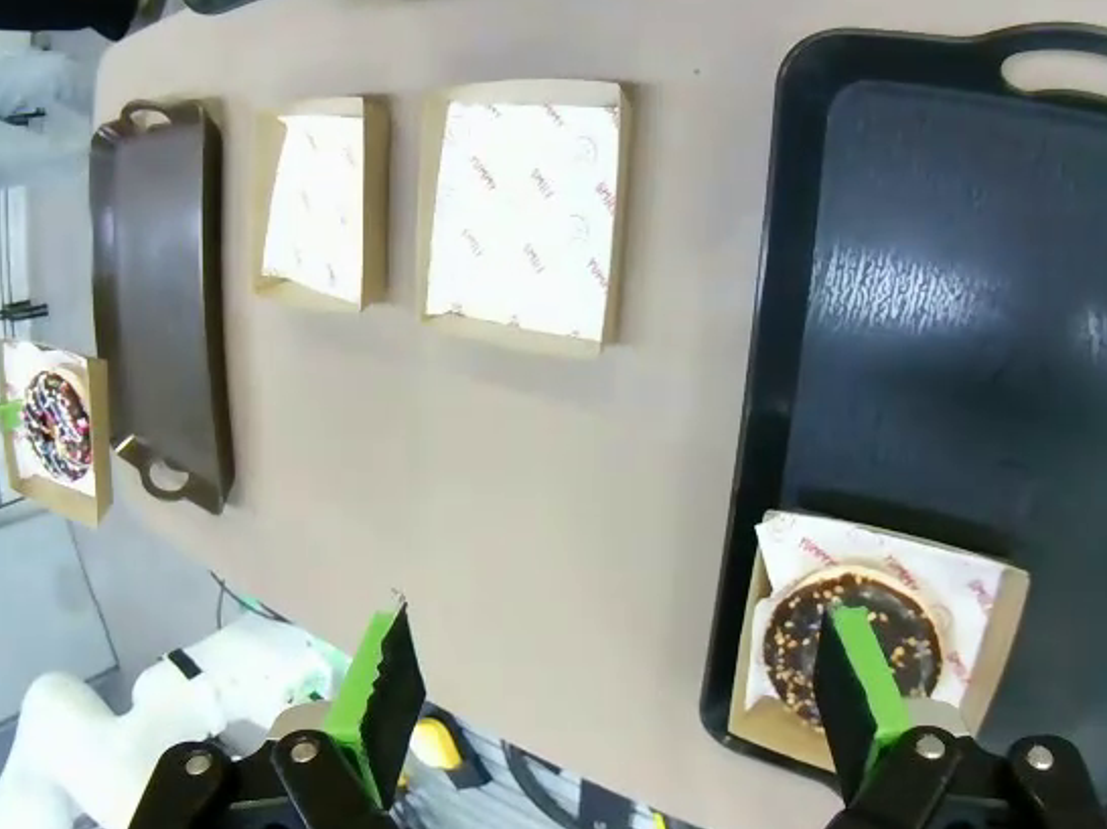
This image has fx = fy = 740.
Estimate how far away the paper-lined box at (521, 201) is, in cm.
44.3
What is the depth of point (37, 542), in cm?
318.0
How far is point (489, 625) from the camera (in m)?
0.518
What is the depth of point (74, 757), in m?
0.605
